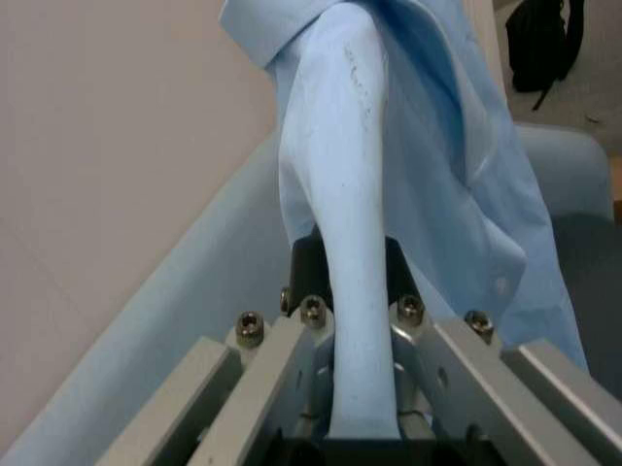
The estimated depth of the point at (54, 111) from the camera is 20 inches.
The estimated depth of the point at (33, 48) from the camera is 19 inches.
The estimated depth of the point at (30, 29) from the camera is 19 inches.
The estimated depth of the point at (182, 100) from the camera is 28 inches.
The estimated depth of the point at (126, 145) from the camera is 24 inches.
The estimated depth of the point at (26, 81) from the camera is 19 inches.
